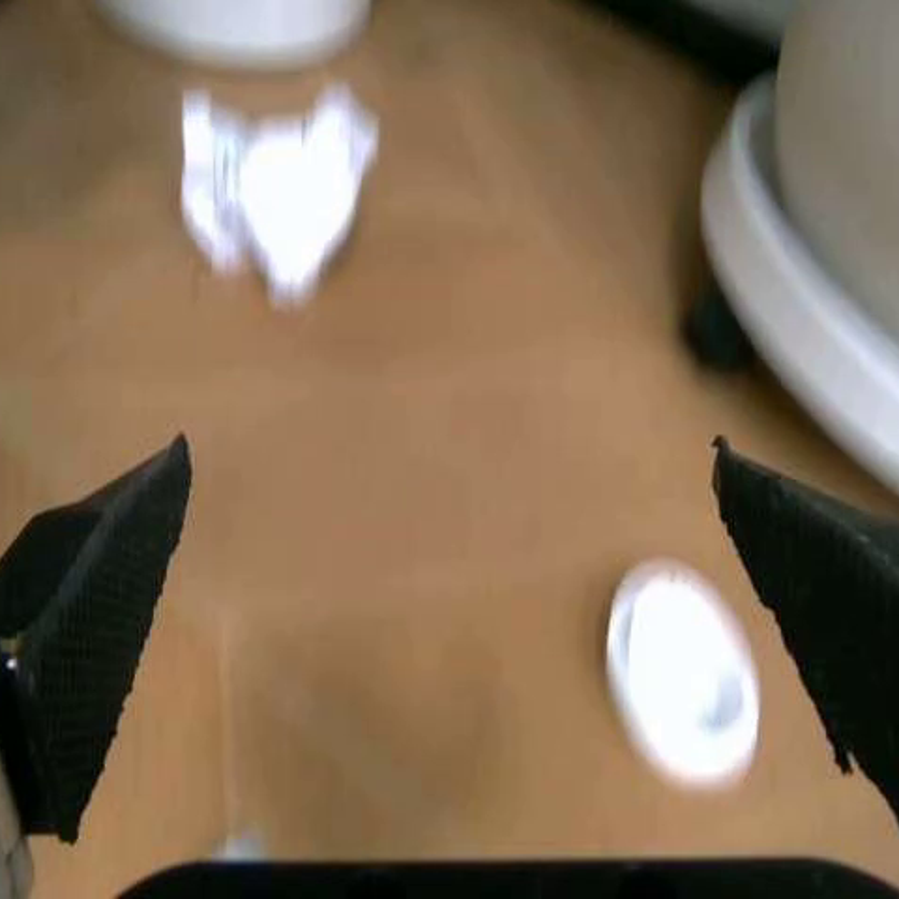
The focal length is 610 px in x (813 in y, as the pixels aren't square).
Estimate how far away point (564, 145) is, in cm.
60.8
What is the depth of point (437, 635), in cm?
35.5
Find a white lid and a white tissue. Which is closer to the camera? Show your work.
White lid: at (680, 663), depth ~ 35.8 cm
White tissue: at (272, 186), depth ~ 44.8 cm
Depths: 35.8 < 44.8
Closer: white lid
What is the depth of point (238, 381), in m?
0.416
